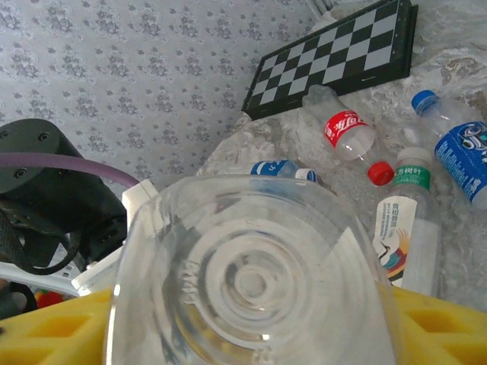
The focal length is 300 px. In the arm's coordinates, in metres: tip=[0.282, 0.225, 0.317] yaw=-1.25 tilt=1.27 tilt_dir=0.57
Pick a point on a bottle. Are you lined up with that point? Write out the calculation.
Bottle: at (354, 140)
Going straight down, the gripper lands at: (247, 295)
Error right in the image ≈ 0.010 m
Error up in the image ≈ 0.296 m
Image right, in the arm's axes = (cos(yaw), sin(yaw)) = (cos(-1.25), sin(-1.25)) = (0.315, -0.949)
Image up, in the arm's axes = (-sin(yaw), cos(yaw)) = (0.949, 0.315)
Move = error right * image right + error up * image up = 0.010 * (0.315, -0.949) + 0.296 * (0.949, 0.315) = (0.284, 0.084) m
Goal = tip + move = (0.282, 0.225) + (0.284, 0.084) = (0.566, 0.309) m
Distance to move = sqrt(0.284^2 + 0.084^2) = 0.296 m
Lined up (within 0.02 m)? 0.296 >= 0.02, so no
